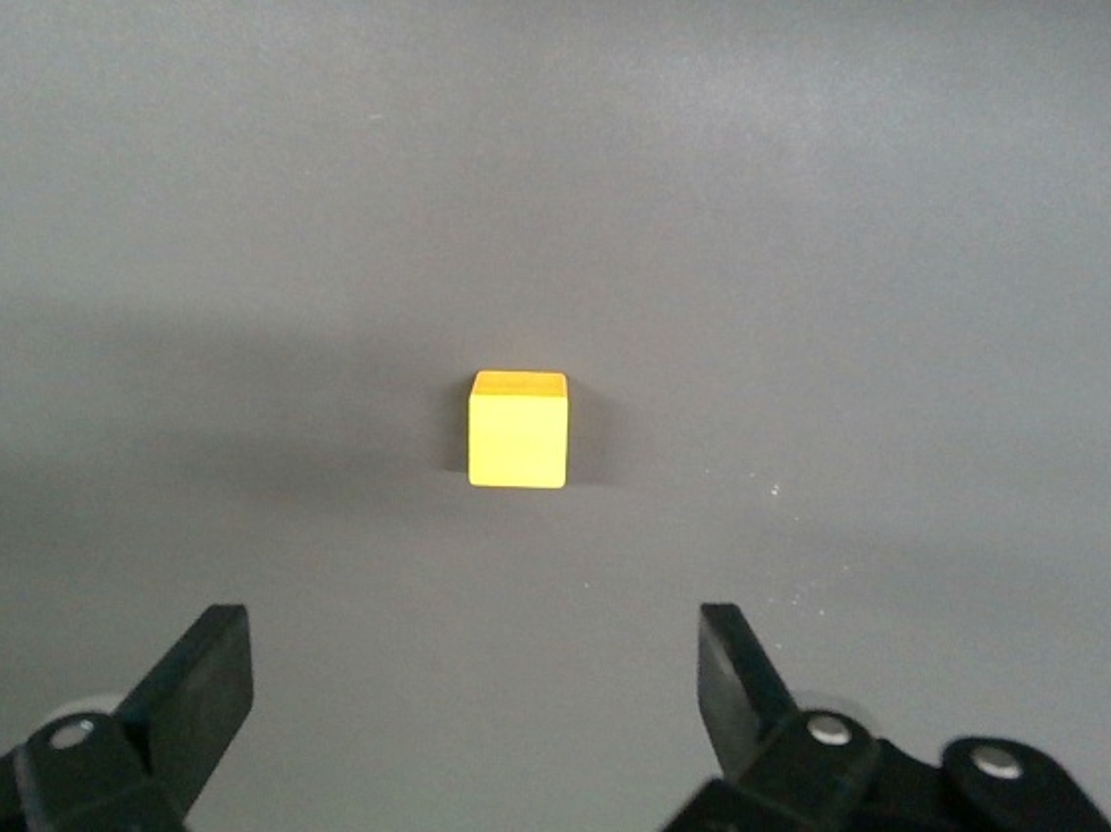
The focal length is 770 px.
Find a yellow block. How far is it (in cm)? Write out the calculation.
Position in the image: (518, 429)
Edge pixels: (518, 370), (518, 487)
Apparent size = 487 - 370 = 117 px
Real size ≈ 6.6 cm
Distance = focal length × real size / apparent size = 770 × 6.6 / 117 = 43.4 cm
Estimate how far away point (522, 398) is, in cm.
39.7
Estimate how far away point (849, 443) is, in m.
0.445
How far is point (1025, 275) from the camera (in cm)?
41.8
